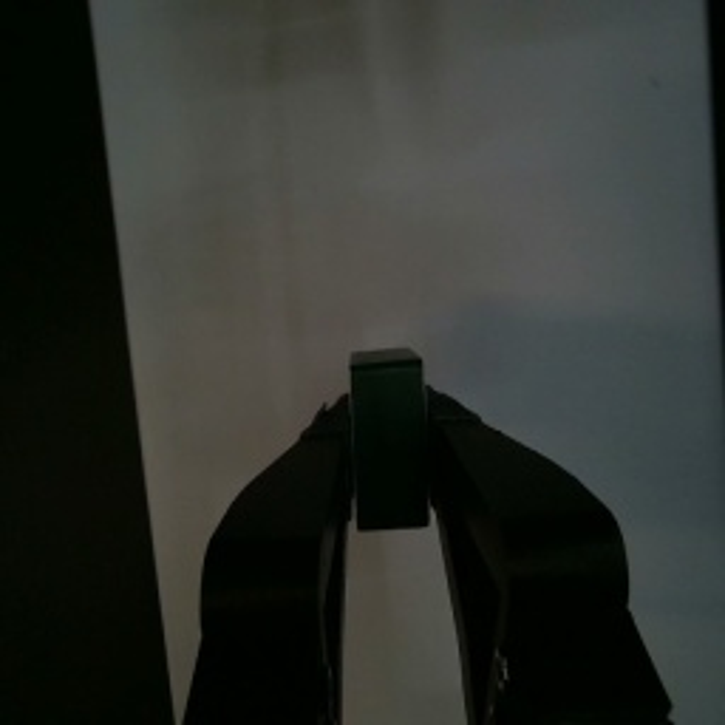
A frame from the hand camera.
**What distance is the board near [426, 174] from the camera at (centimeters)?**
19.6

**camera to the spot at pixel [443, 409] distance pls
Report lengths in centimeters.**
12.2

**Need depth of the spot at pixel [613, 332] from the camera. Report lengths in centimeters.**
19.4

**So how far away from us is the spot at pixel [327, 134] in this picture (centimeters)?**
19.8

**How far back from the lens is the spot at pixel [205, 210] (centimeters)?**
20.4

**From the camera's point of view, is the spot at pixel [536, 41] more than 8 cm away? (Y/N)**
Y.

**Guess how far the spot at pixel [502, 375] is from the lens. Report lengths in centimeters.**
19.9

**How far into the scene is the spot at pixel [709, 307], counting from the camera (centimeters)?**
19.1

